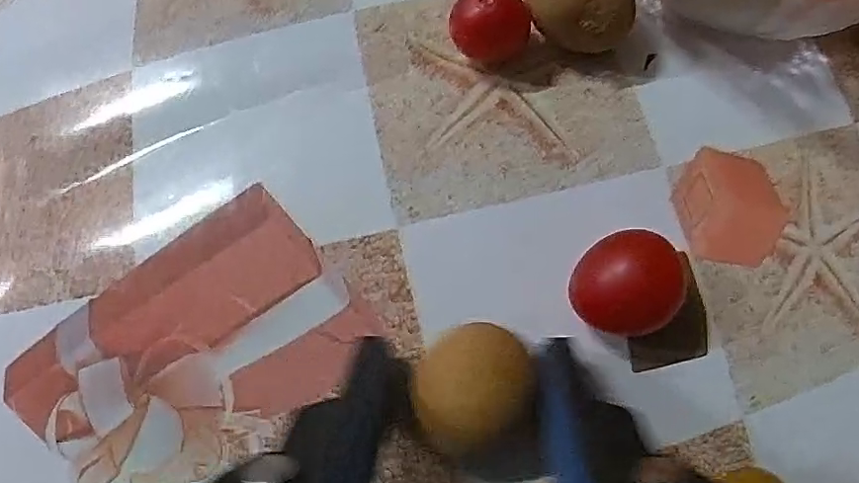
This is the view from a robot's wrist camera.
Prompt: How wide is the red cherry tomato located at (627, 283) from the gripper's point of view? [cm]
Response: 2.4

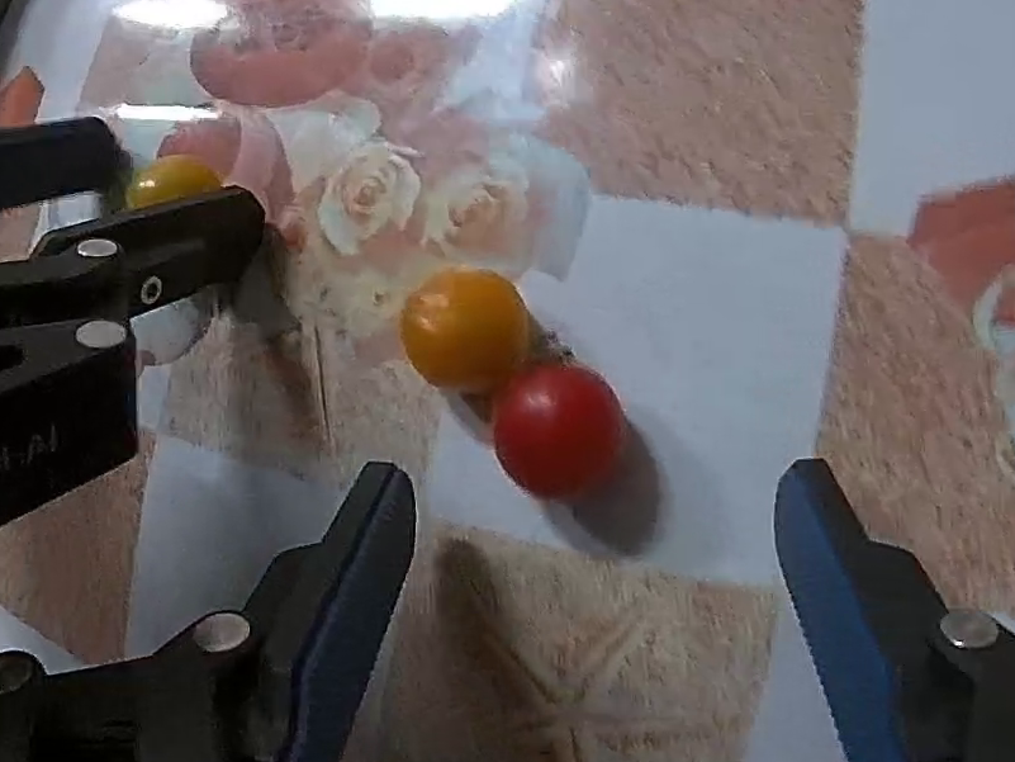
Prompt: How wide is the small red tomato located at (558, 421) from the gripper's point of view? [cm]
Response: 2.0

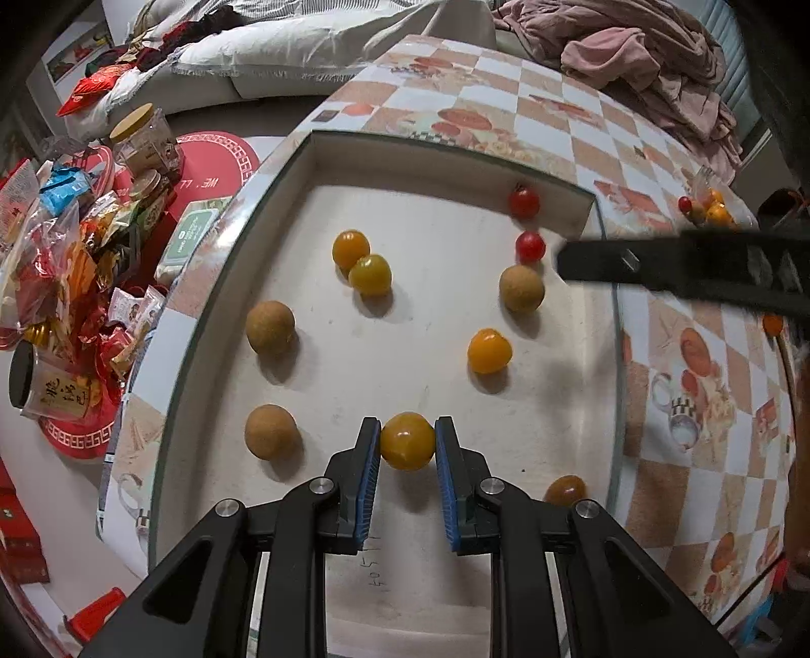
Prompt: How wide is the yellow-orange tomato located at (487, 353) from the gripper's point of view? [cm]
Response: 2.2

